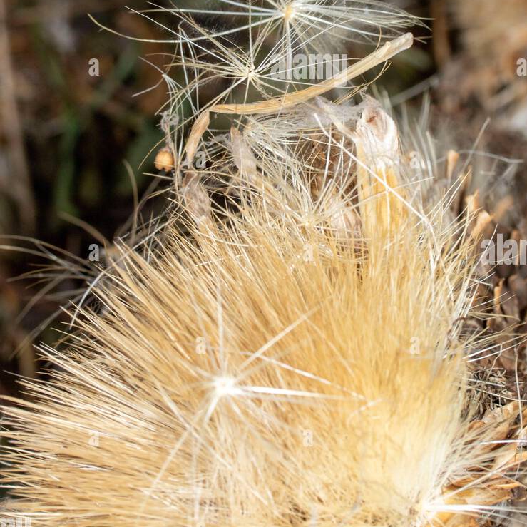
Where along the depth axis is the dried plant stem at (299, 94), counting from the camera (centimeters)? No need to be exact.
18
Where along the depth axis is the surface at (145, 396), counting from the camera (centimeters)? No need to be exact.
17
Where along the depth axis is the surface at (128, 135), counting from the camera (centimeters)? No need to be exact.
27
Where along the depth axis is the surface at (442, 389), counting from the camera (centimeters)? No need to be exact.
17
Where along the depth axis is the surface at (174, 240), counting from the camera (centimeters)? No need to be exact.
18
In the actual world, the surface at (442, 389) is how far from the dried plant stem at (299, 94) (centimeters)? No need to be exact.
4
